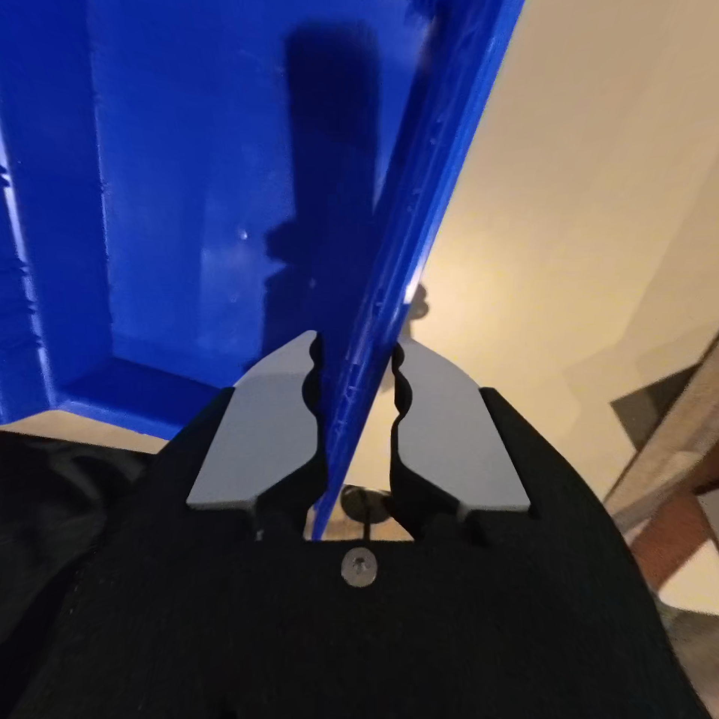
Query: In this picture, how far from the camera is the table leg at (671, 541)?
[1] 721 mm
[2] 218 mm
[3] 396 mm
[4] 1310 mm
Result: 2
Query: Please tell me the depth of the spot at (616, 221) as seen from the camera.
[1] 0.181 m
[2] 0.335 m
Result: 1
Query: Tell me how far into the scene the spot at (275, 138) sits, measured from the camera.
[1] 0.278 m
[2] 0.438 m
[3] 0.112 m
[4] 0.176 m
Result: 4
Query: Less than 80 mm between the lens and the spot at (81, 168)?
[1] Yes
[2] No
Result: 2
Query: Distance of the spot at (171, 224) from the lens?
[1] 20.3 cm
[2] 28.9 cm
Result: 1
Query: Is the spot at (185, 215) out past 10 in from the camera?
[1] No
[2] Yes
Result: 1
